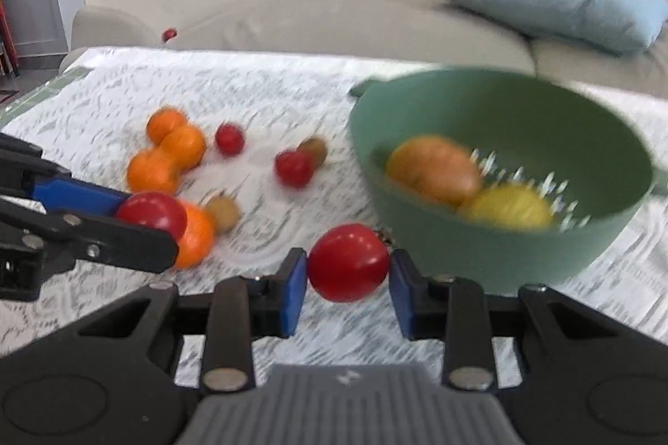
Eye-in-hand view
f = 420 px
**Question:** To line the reddish fruit near column 294, row 167 up vertically with the yellow fruit near column 505, row 205 in the picture, must the reddish fruit near column 294, row 167 slide to the left? Answer in JSON.
**Answer:** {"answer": "no"}

**Question:** An instruction says 'move ___ from the reddish fruit near column 294, row 167 to reach the yellow fruit near column 505, row 205' in the camera's view. Which word would make it wrong, right or left? Answer in JSON.
**Answer:** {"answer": "left"}

**Question:** To bring the camera into contact with one of the yellow fruit near column 505, row 205 or the reddish fruit near column 294, row 167, which needs more travel? Answer in JSON.
**Answer:** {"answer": "the reddish fruit"}

**Question:** Starting at the camera, which would the arm touch after the shorter straight move, the reddish fruit near column 294, row 167 or the yellow fruit near column 505, row 205? Answer in JSON.
**Answer:** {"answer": "the yellow fruit"}

